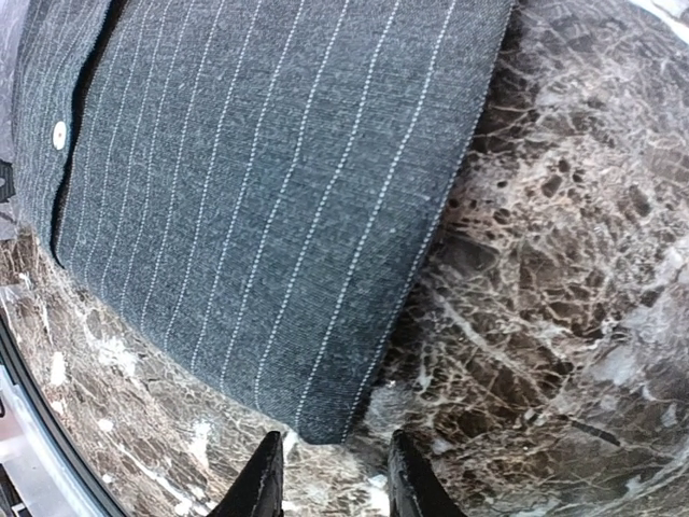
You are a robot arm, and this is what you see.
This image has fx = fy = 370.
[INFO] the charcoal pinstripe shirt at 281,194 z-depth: 0.10 m.
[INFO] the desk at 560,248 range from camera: 0.07 m.
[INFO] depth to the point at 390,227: 0.09 m.
